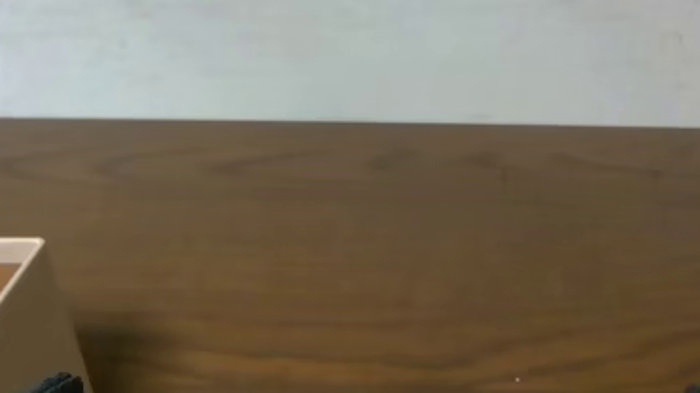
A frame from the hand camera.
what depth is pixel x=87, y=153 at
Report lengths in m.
about 0.559 metres
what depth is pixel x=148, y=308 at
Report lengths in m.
about 0.375 metres
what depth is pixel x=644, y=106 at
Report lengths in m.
about 0.582 metres
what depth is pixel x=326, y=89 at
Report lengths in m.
about 0.593 metres
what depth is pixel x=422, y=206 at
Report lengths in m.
about 0.477 metres
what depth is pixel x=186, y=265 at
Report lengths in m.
about 0.413 metres
